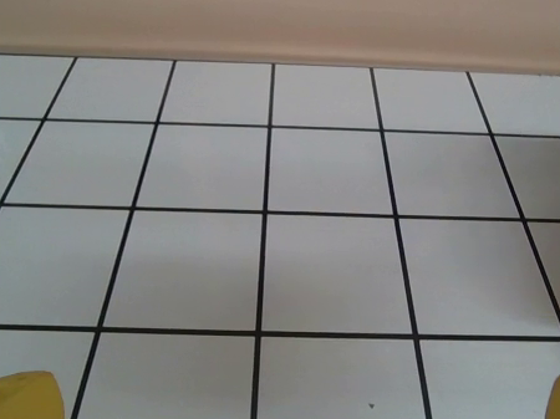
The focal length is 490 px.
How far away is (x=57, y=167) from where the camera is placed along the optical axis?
0.402m

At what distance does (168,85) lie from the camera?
478mm

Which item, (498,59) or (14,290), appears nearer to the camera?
(14,290)

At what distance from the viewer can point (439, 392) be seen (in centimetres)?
28.4

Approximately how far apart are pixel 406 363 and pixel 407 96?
0.274 metres

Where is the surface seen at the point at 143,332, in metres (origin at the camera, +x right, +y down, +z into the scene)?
(-0.085, 0.077, 0.308)

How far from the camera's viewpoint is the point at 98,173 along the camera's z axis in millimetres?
398

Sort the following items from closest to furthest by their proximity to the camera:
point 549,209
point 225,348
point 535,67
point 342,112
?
point 225,348 < point 549,209 < point 342,112 < point 535,67

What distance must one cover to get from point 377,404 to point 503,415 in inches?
2.86

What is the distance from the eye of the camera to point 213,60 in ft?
1.681

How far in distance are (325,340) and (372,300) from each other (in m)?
0.044

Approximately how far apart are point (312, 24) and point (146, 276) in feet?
1.046

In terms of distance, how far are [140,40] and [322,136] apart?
239 mm

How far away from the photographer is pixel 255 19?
508 millimetres

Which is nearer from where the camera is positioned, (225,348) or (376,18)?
(225,348)

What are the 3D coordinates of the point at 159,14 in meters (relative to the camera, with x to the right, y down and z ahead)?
(-0.122, -0.200, 0.510)

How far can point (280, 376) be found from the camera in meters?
0.290

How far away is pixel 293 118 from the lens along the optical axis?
447 millimetres

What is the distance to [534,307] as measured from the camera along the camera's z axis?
12.68 inches

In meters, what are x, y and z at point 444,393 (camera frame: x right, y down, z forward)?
(0.097, 0.109, 0.284)

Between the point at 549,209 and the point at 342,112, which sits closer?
the point at 549,209

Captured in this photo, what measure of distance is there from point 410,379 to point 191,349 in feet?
0.438

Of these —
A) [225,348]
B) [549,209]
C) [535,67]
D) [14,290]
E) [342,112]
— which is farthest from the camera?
[535,67]
